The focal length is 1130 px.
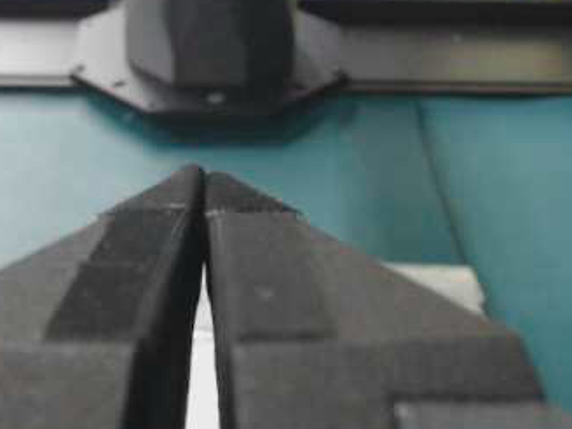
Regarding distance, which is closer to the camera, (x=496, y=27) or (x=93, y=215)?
(x=93, y=215)

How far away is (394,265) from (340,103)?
0.638ft

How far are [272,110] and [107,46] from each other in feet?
0.464

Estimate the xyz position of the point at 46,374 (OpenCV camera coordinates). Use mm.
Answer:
(-18, 12, 84)

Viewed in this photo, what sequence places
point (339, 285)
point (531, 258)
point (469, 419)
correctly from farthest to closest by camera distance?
point (531, 258) → point (339, 285) → point (469, 419)

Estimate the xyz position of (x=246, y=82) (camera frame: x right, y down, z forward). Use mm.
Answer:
(-27, -89, 766)

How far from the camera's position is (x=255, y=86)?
770 millimetres

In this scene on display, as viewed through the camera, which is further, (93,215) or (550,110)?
(550,110)

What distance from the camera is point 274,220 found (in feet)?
0.409

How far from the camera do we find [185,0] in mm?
733

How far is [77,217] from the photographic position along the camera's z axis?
0.674m

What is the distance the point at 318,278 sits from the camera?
10.4 centimetres

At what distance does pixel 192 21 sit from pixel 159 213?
624 millimetres

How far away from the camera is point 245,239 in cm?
11.8

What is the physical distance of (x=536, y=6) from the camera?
0.940 metres

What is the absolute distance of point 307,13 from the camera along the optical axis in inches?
36.26

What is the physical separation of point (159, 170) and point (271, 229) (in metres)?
0.607

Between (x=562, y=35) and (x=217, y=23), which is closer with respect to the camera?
(x=217, y=23)

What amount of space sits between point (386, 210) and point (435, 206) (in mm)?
31

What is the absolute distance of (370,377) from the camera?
0.082 m

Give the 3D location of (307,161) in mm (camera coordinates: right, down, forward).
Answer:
(14, -35, 740)

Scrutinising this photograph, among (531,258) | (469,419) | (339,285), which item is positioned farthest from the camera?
(531,258)

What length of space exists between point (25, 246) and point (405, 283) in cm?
56.7
